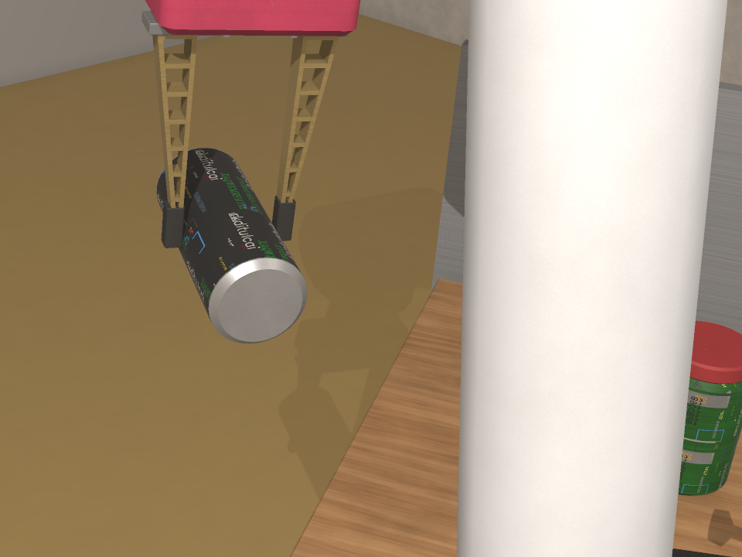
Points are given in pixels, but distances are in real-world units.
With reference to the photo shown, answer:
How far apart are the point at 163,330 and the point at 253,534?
0.65 m

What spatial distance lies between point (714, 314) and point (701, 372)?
323mm

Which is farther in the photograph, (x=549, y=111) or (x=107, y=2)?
(x=107, y=2)

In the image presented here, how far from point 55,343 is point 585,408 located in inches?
80.12

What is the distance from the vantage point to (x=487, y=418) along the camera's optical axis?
0.40 meters

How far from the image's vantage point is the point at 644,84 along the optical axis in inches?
13.48

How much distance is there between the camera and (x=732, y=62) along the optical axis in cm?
363.9

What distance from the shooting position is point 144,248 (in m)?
2.67

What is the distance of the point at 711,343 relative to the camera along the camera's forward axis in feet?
3.01

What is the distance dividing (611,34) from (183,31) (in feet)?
0.87

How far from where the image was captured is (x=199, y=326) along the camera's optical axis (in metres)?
2.39

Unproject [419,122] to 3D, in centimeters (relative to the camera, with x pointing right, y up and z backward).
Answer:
(14.8, 47.8, -354.2)

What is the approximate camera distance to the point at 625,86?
13.49 inches

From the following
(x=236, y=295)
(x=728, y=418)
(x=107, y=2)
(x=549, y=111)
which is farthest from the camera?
(x=107, y=2)

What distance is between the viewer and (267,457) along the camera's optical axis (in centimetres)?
202.6

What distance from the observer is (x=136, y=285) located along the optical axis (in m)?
2.52

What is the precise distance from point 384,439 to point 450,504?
0.312 ft

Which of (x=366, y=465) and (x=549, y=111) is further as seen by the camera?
(x=366, y=465)

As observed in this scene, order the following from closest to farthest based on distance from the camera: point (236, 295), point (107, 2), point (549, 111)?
1. point (549, 111)
2. point (236, 295)
3. point (107, 2)

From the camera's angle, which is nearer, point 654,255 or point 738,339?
point 654,255

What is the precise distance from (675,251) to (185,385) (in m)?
1.90

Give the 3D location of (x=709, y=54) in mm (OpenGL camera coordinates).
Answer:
(104, 68, -354)

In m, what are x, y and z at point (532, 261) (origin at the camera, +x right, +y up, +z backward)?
(0.051, 0.005, -0.368)
